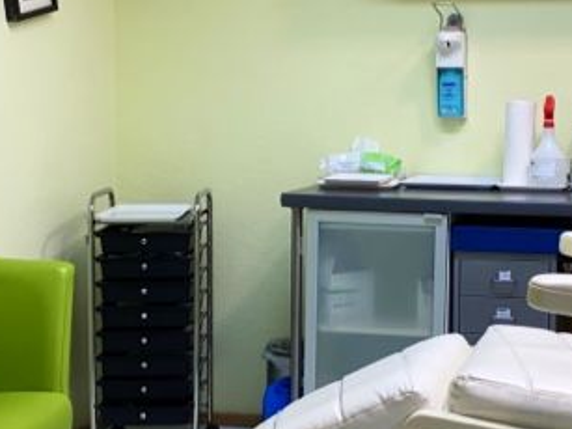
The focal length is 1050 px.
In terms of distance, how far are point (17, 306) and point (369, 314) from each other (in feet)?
3.80

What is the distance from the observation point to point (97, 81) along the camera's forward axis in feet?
13.1

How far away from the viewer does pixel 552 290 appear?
176 cm

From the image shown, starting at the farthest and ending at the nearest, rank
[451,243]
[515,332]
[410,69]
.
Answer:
[410,69] → [451,243] → [515,332]

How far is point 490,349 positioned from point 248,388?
6.91ft

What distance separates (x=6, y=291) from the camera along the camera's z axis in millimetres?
2772

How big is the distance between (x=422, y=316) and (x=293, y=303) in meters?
0.42

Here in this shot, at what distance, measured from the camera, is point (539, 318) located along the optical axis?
121 inches

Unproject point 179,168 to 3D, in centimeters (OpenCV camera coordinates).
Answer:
(-39, -17, 407)

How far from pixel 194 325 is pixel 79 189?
70 cm

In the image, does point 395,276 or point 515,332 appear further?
point 395,276

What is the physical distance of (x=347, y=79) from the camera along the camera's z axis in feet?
12.6

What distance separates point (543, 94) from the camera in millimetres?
3635

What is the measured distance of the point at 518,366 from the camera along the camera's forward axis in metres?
1.88

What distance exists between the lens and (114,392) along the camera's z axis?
11.6ft

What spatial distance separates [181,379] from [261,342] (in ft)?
1.89

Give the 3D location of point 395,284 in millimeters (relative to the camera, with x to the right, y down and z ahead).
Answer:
(361, 229, 3447)

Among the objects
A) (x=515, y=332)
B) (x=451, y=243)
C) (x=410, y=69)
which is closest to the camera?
(x=515, y=332)

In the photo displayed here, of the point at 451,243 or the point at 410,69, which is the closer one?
the point at 451,243

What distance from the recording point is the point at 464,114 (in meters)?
3.71

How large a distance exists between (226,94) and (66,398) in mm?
1575

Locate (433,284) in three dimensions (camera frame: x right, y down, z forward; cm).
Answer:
(46, 22, 328)
